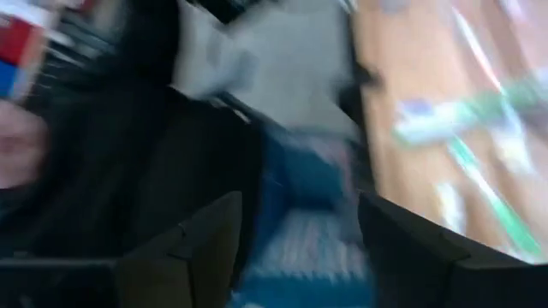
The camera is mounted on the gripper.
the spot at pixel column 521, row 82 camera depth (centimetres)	24.0
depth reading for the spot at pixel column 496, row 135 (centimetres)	24.0
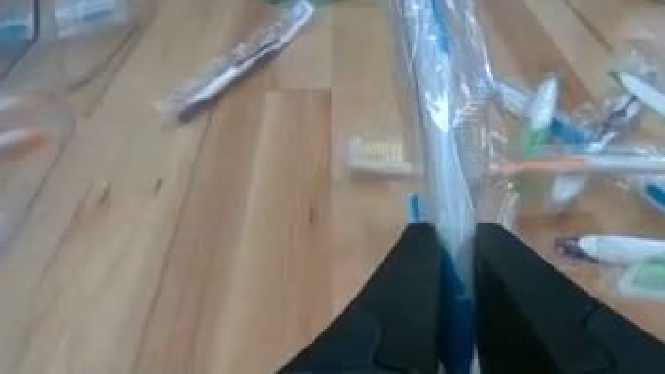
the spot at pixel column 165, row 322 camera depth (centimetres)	26.8
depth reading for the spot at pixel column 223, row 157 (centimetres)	36.3
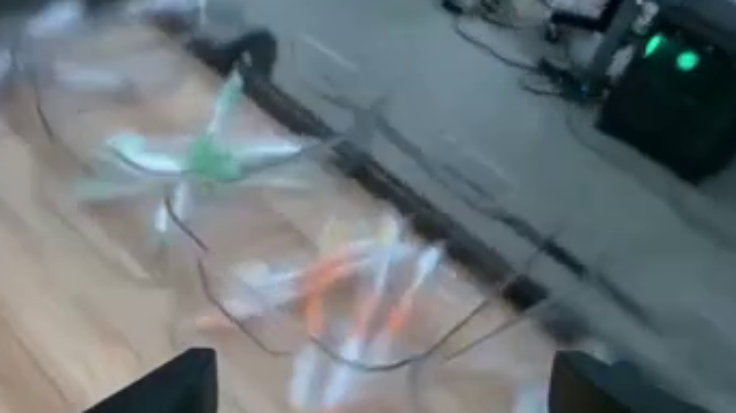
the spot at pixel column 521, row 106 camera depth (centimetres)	298.0
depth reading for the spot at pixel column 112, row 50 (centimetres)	67.6
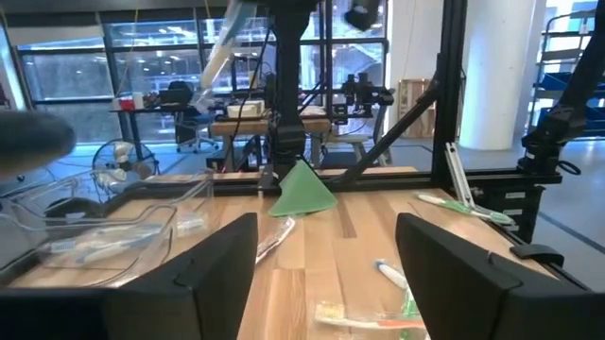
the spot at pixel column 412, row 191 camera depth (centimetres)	69.7
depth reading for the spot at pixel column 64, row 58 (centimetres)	432.6
